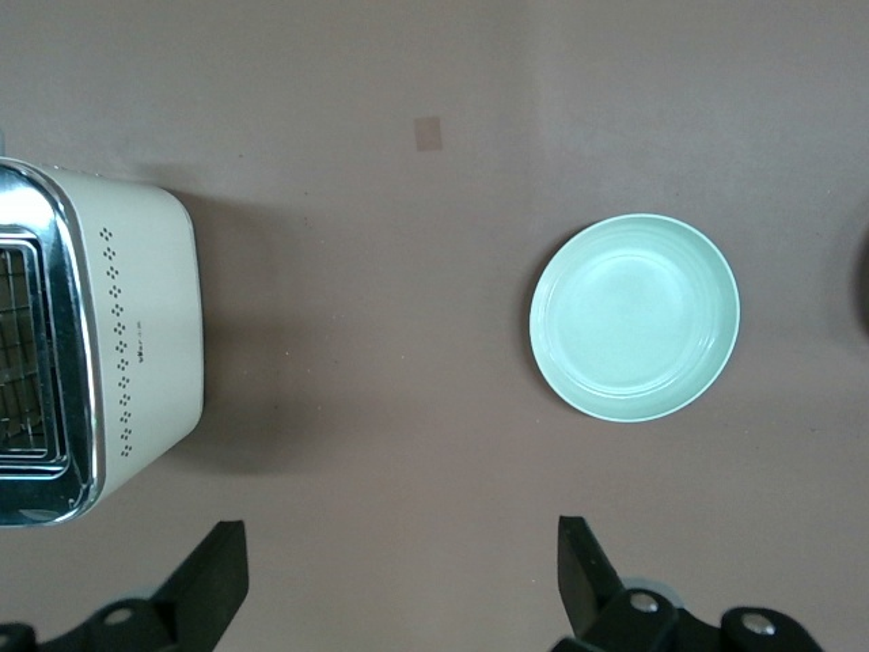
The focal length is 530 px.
> Would a person facing the camera need to reach to their left to get the pale mint-green plate @ (x=634, y=304)?
a. yes b. no
a. yes
> If the photo were flipped vertically, which side would the toaster be on, left or right?
a. right b. left
b. left
> Does the right side of the frame lie nearer to the toaster than the left side does?
a. no b. yes
a. no
